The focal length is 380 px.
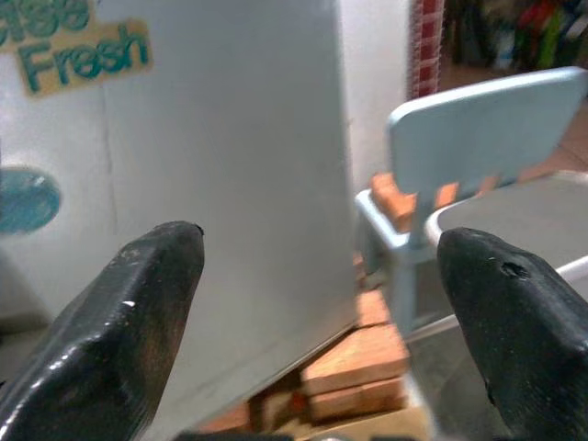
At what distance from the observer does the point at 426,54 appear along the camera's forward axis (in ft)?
2.781

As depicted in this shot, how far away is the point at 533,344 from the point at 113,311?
7.2 centimetres

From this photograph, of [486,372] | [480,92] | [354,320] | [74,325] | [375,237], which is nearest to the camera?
[74,325]

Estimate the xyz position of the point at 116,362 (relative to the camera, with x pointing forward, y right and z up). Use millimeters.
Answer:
(61, -29, -23)

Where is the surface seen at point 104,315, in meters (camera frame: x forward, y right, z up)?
(0.061, -0.032, -0.015)

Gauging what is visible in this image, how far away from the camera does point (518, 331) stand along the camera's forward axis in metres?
0.070

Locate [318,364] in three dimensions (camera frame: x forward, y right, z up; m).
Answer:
(0.720, 0.039, -0.275)

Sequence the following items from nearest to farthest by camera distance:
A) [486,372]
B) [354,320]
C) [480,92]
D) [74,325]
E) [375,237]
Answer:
[74,325], [486,372], [480,92], [354,320], [375,237]

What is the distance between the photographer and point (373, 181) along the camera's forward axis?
954mm

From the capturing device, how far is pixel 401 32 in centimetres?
82.3

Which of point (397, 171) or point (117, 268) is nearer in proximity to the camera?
point (117, 268)

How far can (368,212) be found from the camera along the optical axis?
895 millimetres

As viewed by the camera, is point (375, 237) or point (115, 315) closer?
point (115, 315)

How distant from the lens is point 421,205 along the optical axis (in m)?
0.720

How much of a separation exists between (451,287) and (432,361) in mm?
886

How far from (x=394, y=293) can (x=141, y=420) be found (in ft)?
2.756

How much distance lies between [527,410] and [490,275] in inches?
0.99

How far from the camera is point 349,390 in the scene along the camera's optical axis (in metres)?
0.724

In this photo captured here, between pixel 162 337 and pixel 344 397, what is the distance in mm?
741

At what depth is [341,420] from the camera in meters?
0.767

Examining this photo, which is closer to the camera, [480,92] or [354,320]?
[480,92]

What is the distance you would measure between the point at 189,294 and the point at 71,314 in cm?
3.2

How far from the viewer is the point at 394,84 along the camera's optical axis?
2.882ft
